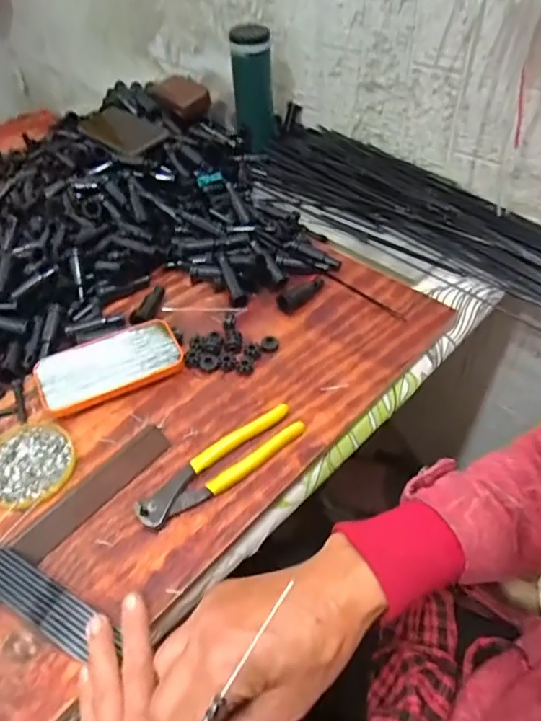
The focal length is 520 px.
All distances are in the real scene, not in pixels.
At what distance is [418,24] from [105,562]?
0.751 metres

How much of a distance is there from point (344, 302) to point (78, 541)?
379 mm

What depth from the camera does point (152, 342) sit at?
55.0cm

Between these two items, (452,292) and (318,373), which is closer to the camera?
(318,373)

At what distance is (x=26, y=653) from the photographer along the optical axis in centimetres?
37.0

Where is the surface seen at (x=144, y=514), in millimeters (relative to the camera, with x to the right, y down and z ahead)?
(-105, 129, 428)

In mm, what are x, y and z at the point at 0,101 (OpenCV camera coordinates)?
(-923, -884, 1772)

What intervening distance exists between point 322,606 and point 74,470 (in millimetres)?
284

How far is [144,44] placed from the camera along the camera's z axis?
108.2 cm

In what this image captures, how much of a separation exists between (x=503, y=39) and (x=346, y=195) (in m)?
0.256

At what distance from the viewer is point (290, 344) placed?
57.1cm

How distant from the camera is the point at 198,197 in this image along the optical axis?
2.466ft

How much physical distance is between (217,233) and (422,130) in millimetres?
344

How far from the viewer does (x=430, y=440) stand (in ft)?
4.029

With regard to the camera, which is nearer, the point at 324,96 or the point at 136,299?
the point at 136,299

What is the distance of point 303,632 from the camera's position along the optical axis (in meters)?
0.271

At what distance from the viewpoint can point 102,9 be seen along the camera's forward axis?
1111mm

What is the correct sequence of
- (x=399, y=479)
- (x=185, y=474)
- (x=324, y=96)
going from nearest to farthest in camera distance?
(x=185, y=474) → (x=324, y=96) → (x=399, y=479)

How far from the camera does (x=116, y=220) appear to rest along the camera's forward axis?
69.9 cm

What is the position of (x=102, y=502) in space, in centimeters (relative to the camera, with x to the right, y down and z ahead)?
(-14.7, 12.4, 44.8)

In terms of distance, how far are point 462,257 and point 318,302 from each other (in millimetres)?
217

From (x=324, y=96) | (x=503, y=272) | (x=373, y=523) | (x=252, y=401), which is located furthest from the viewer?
(x=324, y=96)
